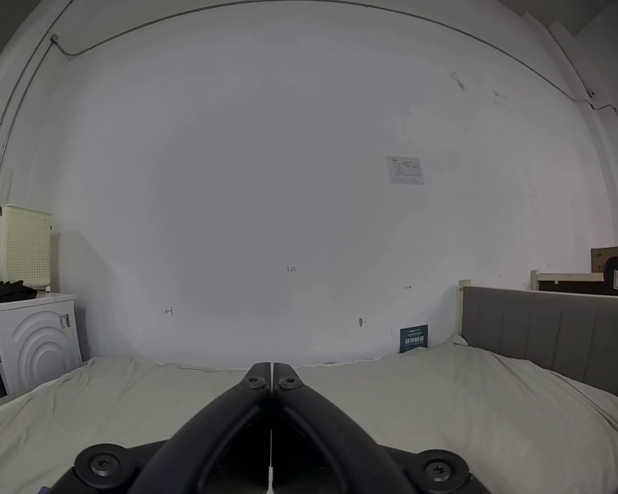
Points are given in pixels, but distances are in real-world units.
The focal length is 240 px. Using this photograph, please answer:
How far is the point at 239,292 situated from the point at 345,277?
52.1cm

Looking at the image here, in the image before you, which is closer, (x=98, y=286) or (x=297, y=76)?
(x=98, y=286)

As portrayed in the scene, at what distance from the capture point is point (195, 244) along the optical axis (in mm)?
1120

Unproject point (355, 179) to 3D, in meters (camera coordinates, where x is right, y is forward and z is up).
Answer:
(0.249, 1.244, 0.353)

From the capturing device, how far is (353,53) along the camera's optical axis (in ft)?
4.397

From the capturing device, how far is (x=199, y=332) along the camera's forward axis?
1083 mm

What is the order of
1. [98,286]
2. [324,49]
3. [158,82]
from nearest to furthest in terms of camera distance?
[98,286] < [158,82] < [324,49]

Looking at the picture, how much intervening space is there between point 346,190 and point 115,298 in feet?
4.542

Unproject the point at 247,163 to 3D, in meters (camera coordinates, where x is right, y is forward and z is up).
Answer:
(-0.306, 1.184, 0.434)

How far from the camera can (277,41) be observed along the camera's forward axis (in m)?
1.285

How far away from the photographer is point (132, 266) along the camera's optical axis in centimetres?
106.9

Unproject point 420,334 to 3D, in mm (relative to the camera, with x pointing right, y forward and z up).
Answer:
(621, 1207, -463)

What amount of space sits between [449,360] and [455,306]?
41.9 centimetres

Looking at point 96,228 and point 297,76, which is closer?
point 96,228

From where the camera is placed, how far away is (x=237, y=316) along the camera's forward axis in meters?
1.113

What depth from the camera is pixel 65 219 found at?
1.029m

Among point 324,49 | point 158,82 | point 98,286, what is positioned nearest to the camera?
point 98,286

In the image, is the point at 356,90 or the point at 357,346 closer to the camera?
the point at 357,346

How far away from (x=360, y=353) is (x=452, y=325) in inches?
23.01

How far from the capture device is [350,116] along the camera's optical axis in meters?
1.277

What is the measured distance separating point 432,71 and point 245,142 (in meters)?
1.534

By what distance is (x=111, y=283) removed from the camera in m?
1.045

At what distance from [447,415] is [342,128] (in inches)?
53.68
